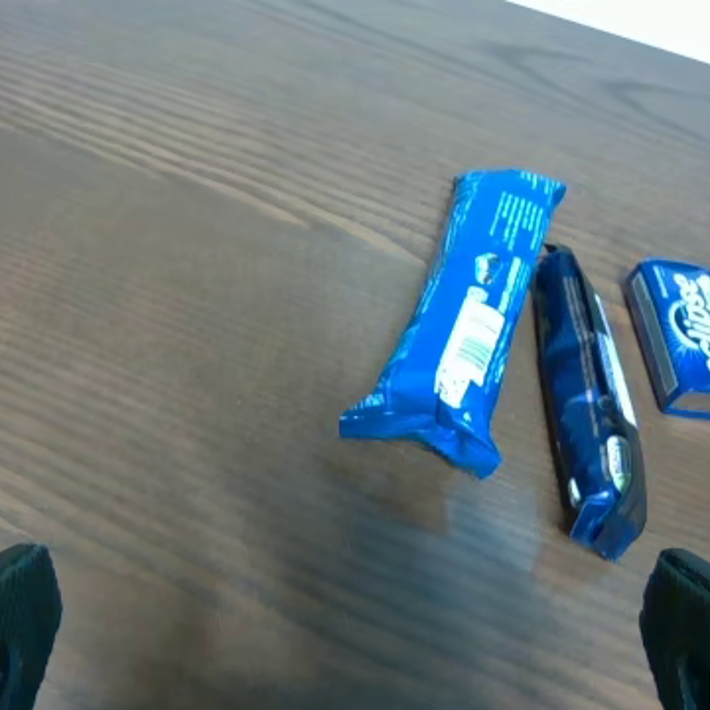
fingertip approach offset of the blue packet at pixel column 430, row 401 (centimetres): 11.7
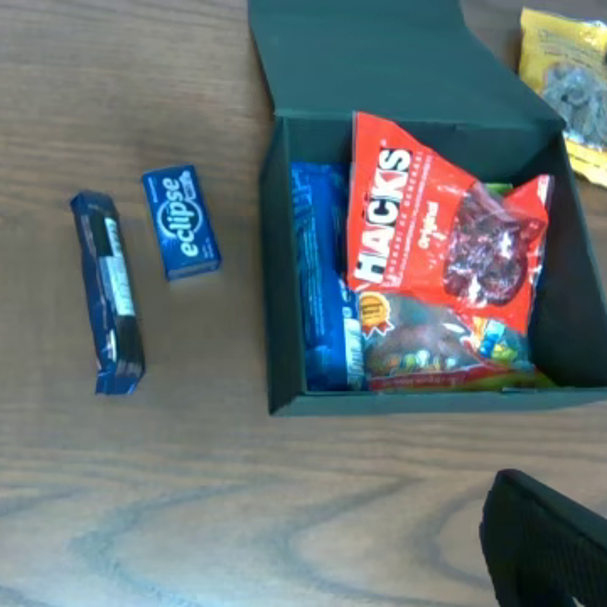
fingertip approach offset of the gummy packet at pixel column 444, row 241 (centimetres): 25.8
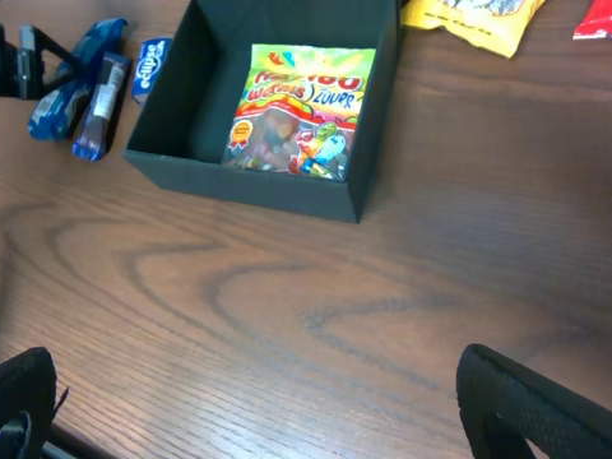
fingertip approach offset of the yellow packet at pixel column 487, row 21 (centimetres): 32.4
